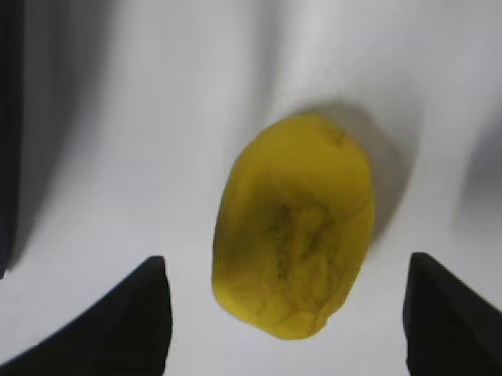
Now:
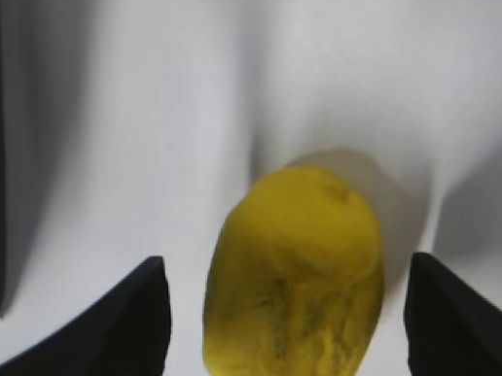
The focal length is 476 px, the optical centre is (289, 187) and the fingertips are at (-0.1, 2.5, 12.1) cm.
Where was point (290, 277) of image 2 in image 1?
[293, 205]
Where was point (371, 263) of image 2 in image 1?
[363, 196]
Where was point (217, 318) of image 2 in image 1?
[226, 244]
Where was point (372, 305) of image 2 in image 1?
[363, 233]
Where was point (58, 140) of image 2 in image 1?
[77, 96]
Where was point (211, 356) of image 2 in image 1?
[220, 280]
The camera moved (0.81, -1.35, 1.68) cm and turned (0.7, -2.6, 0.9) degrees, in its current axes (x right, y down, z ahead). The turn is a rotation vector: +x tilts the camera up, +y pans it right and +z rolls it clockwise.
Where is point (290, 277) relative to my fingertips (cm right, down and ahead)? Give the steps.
Match in image 1: (293, 205)
Lens distortion: small
Corrected for the turn = (293, 205) rotated by (-0.7, 2.6, -0.9) degrees = (315, 211)
Disparity in y = 211 - 277 = -66 px
Pixels from centre = 211 - 187 = 24 px
Depth = (focal length × move down - pixels from centre × move ahead) / disparity = (476 × (-1.35) - 24 × 1.68) / (-66) = (-642.6 - 40.32) / (-66) = -682.92 / (-66) = 10.3 cm
Right of the camera = (x - centre x) × depth / focal length = (290 - 289) × 10.3 / 476 = 0.0 cm
Down from the camera = (y - centre y) × depth / focal length = (277 - 187) × 10.3 / 476 = 1.9 cm
Offset = (right, down, depth) - fingertips = (0.0, 1.9, 10.3) - (-0.1, 2.5, 12.1) = (0.1, -0.6, -1.8) cm
Between the fingers? maybe
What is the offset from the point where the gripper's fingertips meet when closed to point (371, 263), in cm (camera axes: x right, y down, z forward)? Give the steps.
Match in image 1: (363, 196)
Lens distortion: small
Corrected for the turn = (363, 196) rotated by (-0.7, 2.6, -0.9) degrees = (385, 201)
Disparity in y = 201 - 263 = -62 px
Pixels from centre = 201 - 187 = 14 px
Depth = (focal length × move down - pixels from centre × move ahead) / disparity = (476 × (-1.35) - 14 × 1.68) / (-62) = (-642.6 - 23.52) / (-62) = -666.12 / (-62) = 10.7 cm
Right of the camera = (x - centre x) × depth / focal length = (371 - 289) × 10.7 / 476 = 1.8 cm
Down from the camera = (y - centre y) × depth / focal length = (263 - 187) × 10.7 / 476 = 1.7 cm
Offset = (right, down, depth) - fingertips = (1.8, 1.7, 10.7) - (-0.1, 2.5, 12.1) = (1.9, -0.8, -1.4) cm
Between the fingers? maybe
